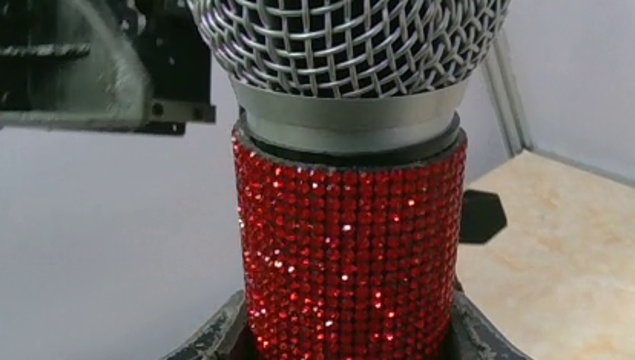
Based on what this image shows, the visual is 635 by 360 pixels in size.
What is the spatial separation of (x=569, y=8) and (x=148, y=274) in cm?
60.5

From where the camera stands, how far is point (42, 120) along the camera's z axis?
0.731 ft

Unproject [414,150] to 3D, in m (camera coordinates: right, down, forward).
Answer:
(0.015, -0.004, 0.099)

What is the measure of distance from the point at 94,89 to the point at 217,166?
2.065ft

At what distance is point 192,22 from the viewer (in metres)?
0.30

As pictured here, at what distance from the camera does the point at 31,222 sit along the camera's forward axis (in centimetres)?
77.3

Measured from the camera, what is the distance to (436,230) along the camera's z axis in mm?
105

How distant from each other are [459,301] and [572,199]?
722 mm

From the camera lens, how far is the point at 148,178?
0.81 meters

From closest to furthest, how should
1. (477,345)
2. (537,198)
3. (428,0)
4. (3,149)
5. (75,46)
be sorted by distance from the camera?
(428,0), (477,345), (75,46), (3,149), (537,198)

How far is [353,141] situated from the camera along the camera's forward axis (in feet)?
0.32

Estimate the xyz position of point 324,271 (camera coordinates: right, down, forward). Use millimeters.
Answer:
(1, 14, 103)

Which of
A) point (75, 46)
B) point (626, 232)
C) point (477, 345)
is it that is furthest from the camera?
point (626, 232)

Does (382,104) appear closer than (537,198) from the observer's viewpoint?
Yes

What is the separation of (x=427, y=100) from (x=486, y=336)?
4.3 centimetres

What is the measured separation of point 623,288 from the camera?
62.4 centimetres

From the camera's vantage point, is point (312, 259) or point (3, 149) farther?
point (3, 149)

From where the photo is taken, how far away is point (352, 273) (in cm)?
10.2

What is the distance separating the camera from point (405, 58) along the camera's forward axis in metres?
0.09

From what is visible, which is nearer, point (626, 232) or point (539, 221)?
point (626, 232)

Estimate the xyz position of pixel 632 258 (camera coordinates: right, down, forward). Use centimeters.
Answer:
(32.6, 8.1, 65.7)

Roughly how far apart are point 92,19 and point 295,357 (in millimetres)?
142

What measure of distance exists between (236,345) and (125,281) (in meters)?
0.76
